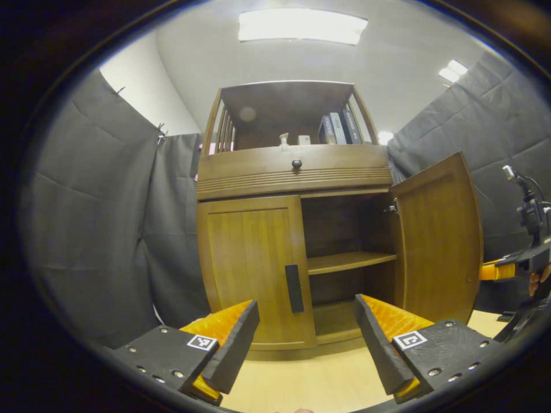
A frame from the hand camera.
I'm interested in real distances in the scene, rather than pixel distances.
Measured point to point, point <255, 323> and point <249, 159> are 0.495 m apart.
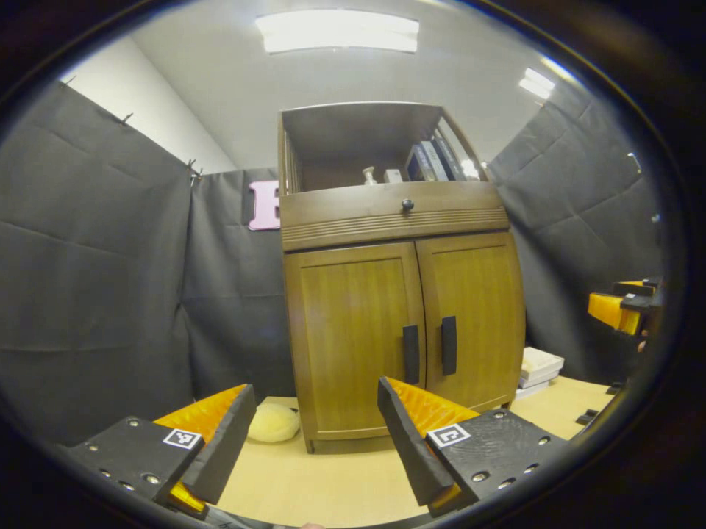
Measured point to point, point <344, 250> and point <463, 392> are 0.517 m apart.
